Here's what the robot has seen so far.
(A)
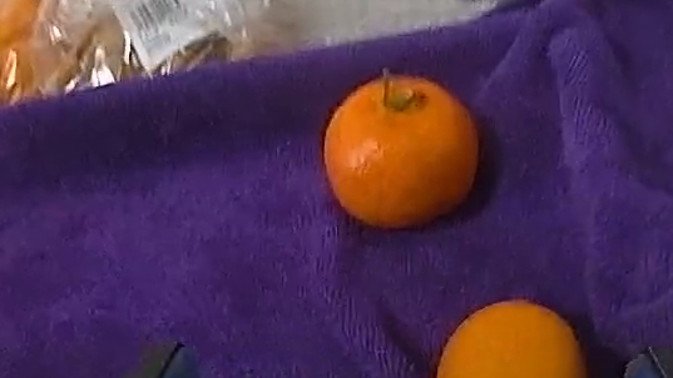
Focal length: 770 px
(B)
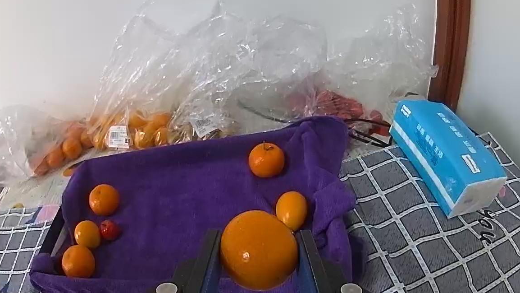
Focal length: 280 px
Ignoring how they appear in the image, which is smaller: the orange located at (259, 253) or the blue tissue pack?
the orange
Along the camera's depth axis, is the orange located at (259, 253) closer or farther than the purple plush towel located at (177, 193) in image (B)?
closer
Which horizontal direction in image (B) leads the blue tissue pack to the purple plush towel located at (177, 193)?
left
